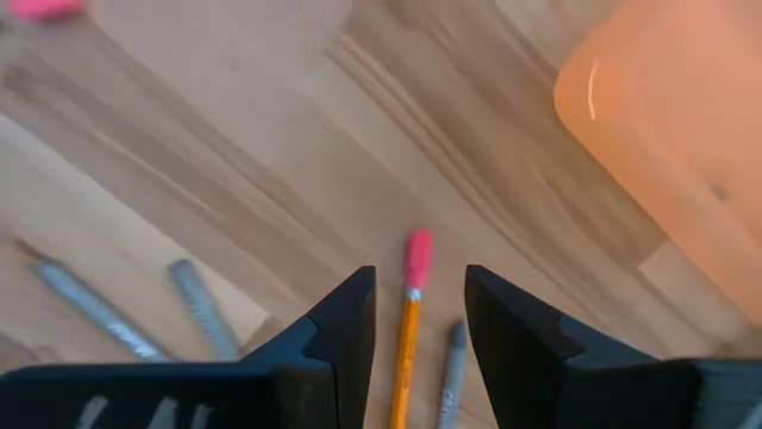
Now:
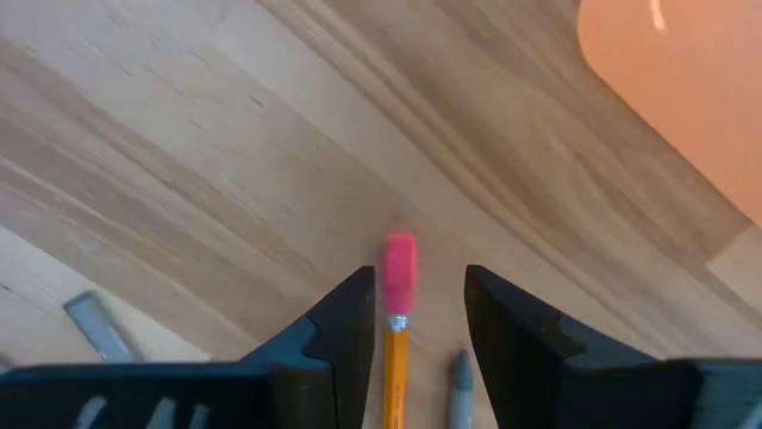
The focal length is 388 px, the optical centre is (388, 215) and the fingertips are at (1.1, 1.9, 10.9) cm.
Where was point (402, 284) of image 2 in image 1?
[420, 266]
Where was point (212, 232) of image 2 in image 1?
[283, 221]
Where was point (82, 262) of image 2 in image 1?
[182, 237]
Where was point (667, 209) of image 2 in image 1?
[611, 224]
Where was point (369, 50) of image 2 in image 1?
[407, 97]
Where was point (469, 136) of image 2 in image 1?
[474, 163]
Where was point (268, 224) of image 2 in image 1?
[324, 218]
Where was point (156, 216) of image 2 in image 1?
[244, 207]
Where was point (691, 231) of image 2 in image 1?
[627, 241]
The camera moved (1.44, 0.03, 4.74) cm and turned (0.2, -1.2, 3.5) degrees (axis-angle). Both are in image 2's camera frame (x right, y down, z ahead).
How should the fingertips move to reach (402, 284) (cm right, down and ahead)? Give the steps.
Match in image 1: (420, 266)
Lens distortion: small
Corrected for the turn = (420, 266) rotated by (-0.2, 1.2, -3.5) degrees = (431, 265)
Disparity in x = 431 − 402 = 29 px
Pixels from centre = 431 − 388 = 43 px
Depth = (focal length × move right − pixels from centre × move ahead) / disparity = (388 × 1.44 − 43 × 4.74) / 29 = (558.72 − 203.82) / 29 = 354.9 / 29 = 12.2 cm
Right of the camera = (x − centre x) × depth / focal length = (402 − 388) × 12.2 / 388 = 0.4 cm
Down from the camera = (y − centre y) × depth / focal length = (284 − 215) × 12.2 / 388 = 2.2 cm
From the fingertips = (right, down, depth) − fingertips = (0.4, 2.2, 12.2) − (1.1, 1.9, 10.9) = (-0.7, 0.3, 1.3) cm
Between the fingers? maybe
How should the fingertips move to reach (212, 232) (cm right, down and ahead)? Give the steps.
Match in image 1: (283, 221)
Lens distortion: small
Corrected for the turn = (283, 221) rotated by (-0.2, 1.2, -3.5) degrees = (292, 228)
Disparity in x = 292 − 212 = 80 px
Pixels from centre = 292 − 388 = -96 px
Depth = (focal length × move right − pixels from centre × move ahead) / disparity = (388 × 1.44 − (-96) × 4.74) / 80 = (558.72 − (-455.04)) / 80 = 1013.76 / 80 = 12.7 cm
Right of the camera = (x − centre x) × depth / focal length = (212 − 388) × 12.7 / 388 = -5.8 cm
Down from the camera = (y − centre y) × depth / focal length = (232 − 215) × 12.7 / 388 = 0.6 cm
From the fingertips = (right, down, depth) − fingertips = (-5.8, 0.6, 12.7) − (1.1, 1.9, 10.9) = (-6.9, -1.3, 1.8) cm
Between the fingers? no
